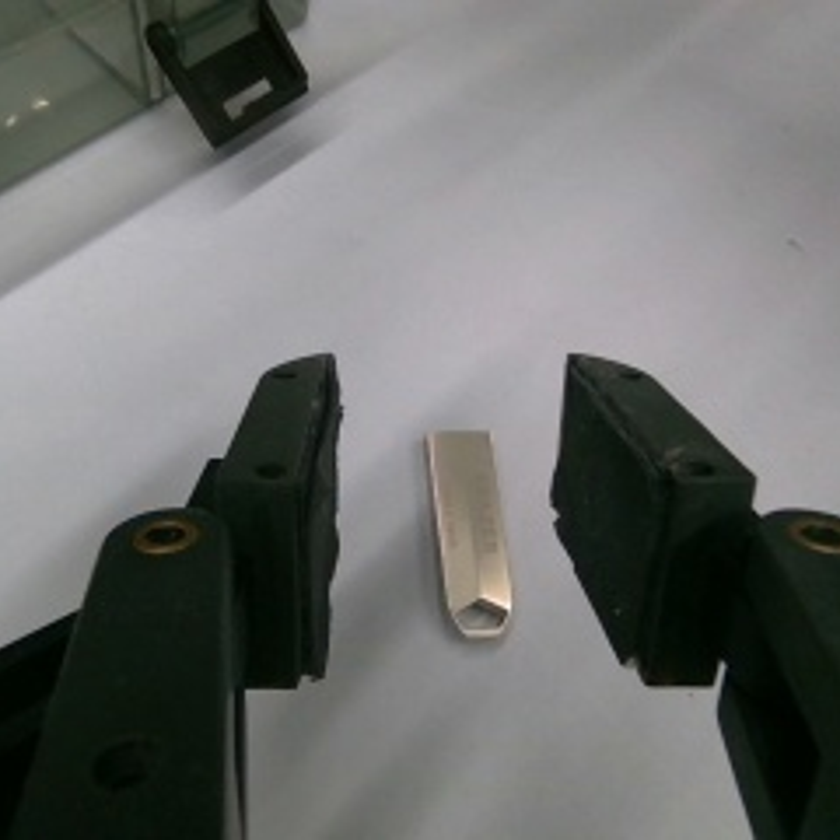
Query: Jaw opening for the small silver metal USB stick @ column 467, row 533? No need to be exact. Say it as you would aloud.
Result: Twelve millimetres
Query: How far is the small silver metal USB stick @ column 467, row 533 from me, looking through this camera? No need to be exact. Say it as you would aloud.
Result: One hundred thirty-eight millimetres
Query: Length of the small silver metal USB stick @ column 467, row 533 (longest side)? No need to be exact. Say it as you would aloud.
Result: Thirty-eight millimetres
